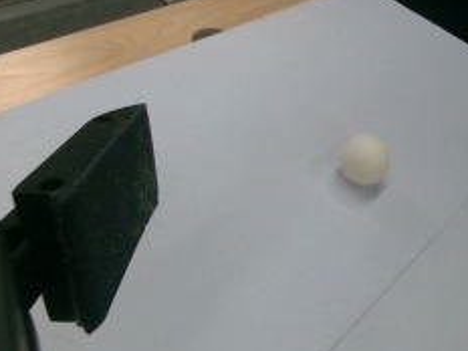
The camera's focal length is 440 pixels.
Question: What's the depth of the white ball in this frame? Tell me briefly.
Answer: 33.2 centimetres, roughly.

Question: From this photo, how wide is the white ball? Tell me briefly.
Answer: Around 3.7 centimetres across.

